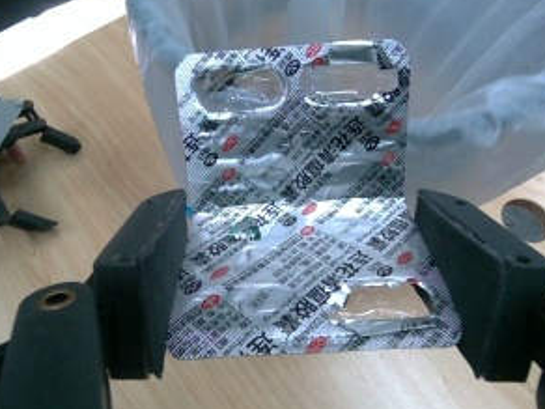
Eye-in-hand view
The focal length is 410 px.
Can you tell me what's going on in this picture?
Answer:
A pair of black gripper jaws is holding a silver foil pack printed with Chinese characters and small red ovals. Behind it is a cloudy see-through plastic liner, and below is a light wood-look surface. Part of another black device pokes in at the left, and a round metallic object sits near the right edge.
The silver pill blister pack at x=299, y=204 is how far from the camera?
Answer:
0.109 m.
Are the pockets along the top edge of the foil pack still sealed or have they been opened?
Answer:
The two pockets along the top edge have been torn open.
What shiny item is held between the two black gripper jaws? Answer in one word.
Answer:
Packaging
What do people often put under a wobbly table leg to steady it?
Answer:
A folded piece of paper or cardboard
Looking at this photo, what's the depth of point x=320, y=368?
Answer:
0.358 m.
